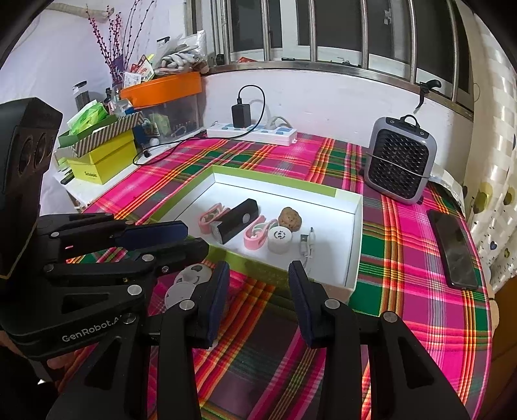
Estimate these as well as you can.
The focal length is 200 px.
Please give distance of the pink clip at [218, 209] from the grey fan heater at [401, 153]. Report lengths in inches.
11.6 in

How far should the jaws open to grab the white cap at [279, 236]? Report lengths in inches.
1.0 in

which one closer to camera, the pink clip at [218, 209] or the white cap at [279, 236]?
the white cap

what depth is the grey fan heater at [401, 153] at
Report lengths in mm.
241 mm

